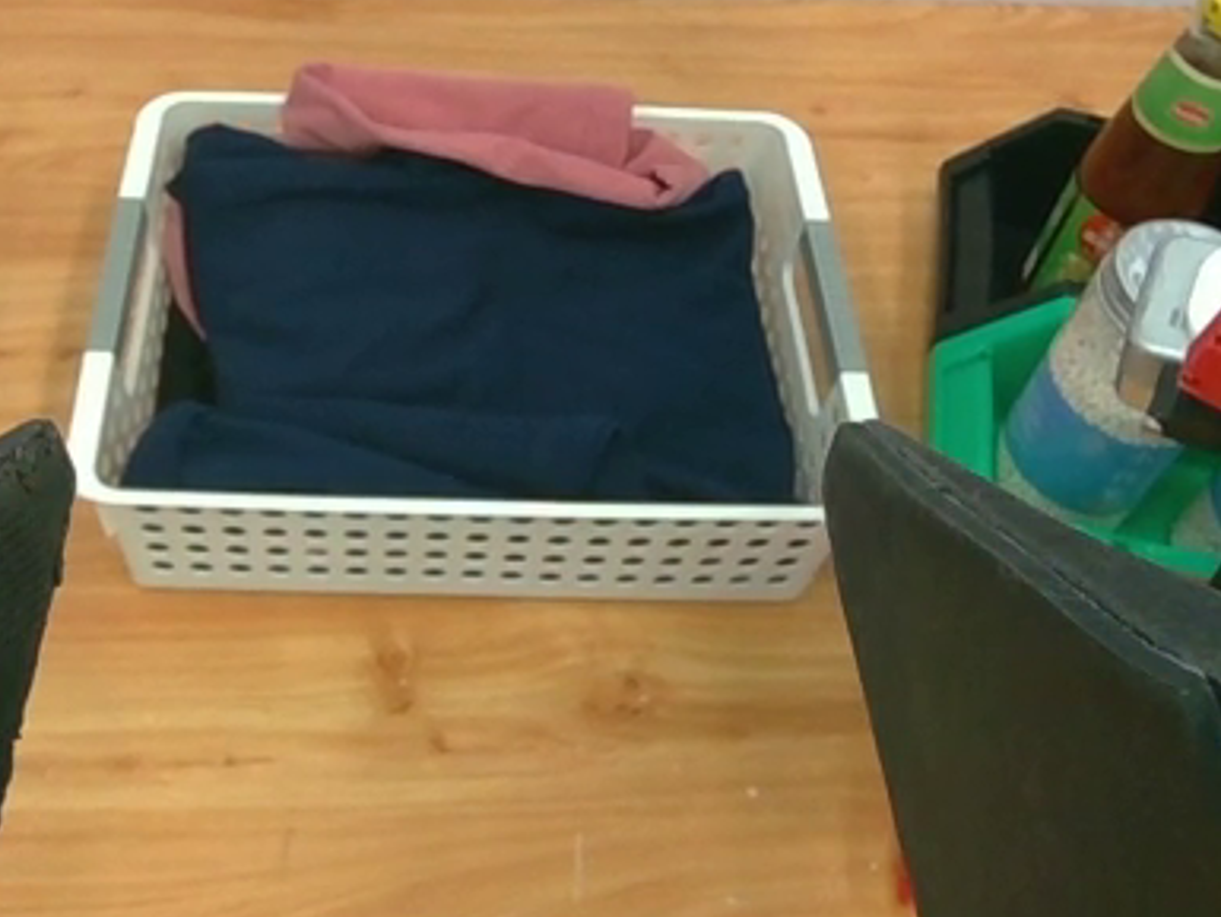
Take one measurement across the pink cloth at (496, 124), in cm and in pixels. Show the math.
Physical size: about 18.0 cm
Edges: (291, 88), (694, 159)
Size in pixels = sqrt((694 - 291)^2 + (159 - 88)^2) = 409 px
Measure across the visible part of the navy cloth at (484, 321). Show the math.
Physical size: about 23.7 cm
Edges: (199, 308), (763, 334)
Size in pixels = sqrt((763 - 199)^2 + (334 - 308)^2) = 565 px
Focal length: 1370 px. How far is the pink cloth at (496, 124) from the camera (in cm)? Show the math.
Distance = focal length * physical size / size in pixels = 1370 * 18.0 / 409 = 60.3 cm
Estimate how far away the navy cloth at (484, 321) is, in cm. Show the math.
Distance = focal length * physical size / size in pixels = 1370 * 23.7 / 565 = 57.5 cm
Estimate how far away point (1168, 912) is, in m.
0.079
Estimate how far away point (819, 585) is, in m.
0.558
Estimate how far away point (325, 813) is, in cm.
48.8
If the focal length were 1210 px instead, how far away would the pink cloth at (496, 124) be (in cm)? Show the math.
Distance = focal length * physical size / size in pixels = 1210 * 18.0 / 409 = 53.3 cm
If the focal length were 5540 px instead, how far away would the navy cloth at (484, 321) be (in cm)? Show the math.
Distance = focal length * physical size / size in pixels = 5540 * 23.7 / 565 = 232.4 cm
